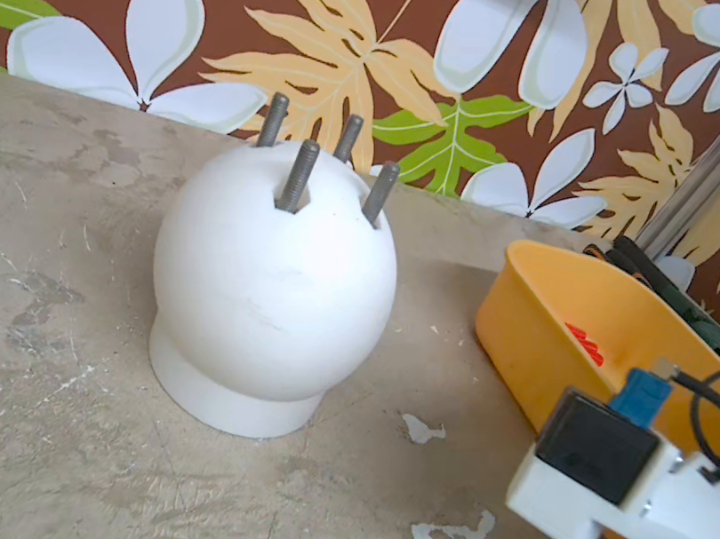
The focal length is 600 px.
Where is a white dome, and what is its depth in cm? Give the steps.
Position in the image: (268, 289)
Endpoints: (231, 433), (310, 139)
Span in pixels = √((310 − 231)² + (433 − 139)²) = 304 px
Physical span ≈ 13.2 cm
Depth = focal length × physical span / span in pixels = 600 × 13.2 / 304 = 26.1 cm
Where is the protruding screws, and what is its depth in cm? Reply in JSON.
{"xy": [306, 164], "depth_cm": 24.0}
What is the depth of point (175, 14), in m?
0.515
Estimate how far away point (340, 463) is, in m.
0.312
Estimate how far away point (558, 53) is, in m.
0.637
